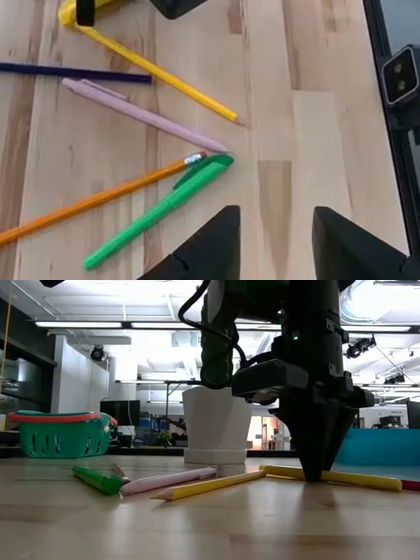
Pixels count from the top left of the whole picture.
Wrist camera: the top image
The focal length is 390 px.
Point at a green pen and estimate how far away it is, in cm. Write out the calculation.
Pixel: (155, 214)
Edges: (87, 268), (225, 155)
Span in pixels = √((225 − 87)² + (268 − 155)²) = 178 px
Actual span ≈ 13.6 cm
Depth = focal length × actual span ÷ span in pixels = 390 × 13.6 ÷ 178 = 29.8 cm
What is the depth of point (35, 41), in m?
0.329
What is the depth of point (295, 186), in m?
0.345
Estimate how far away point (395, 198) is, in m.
0.364
